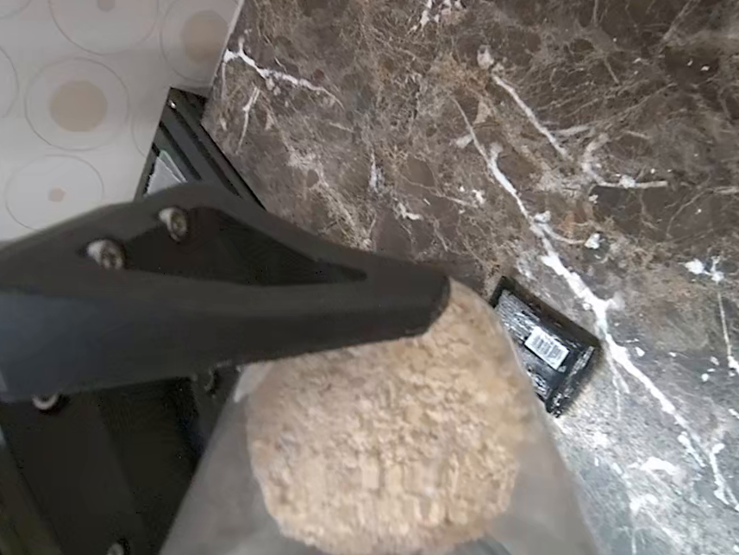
> Camera-to-spot at (x=276, y=152) range? Report lengths in metres.
About 0.585 m from the camera.
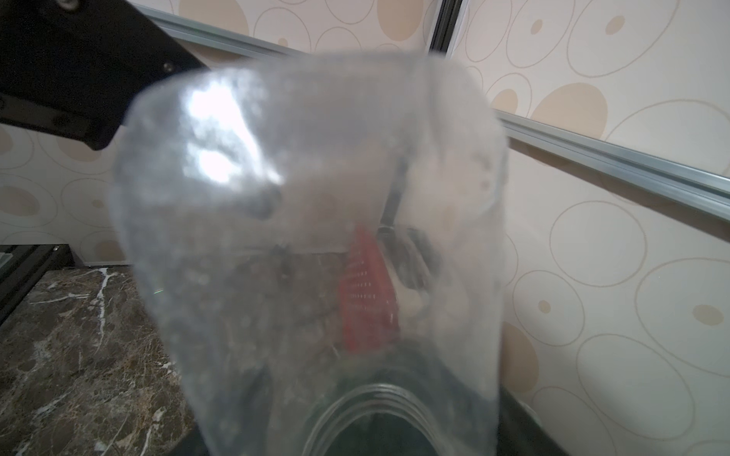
> Camera-to-spot at (x=580, y=312) range? Report lengths in metres.
About 0.351 m from the camera.
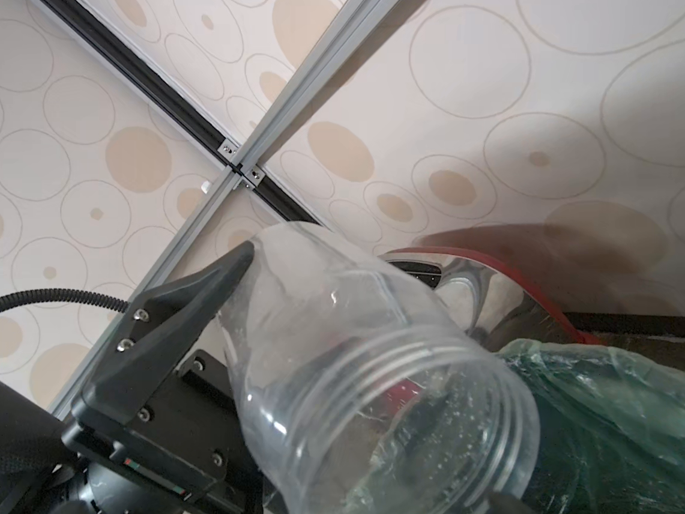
> Camera-to-spot at (x=566, y=191) range? Report lengths in metres.
About 0.435 m from the camera.
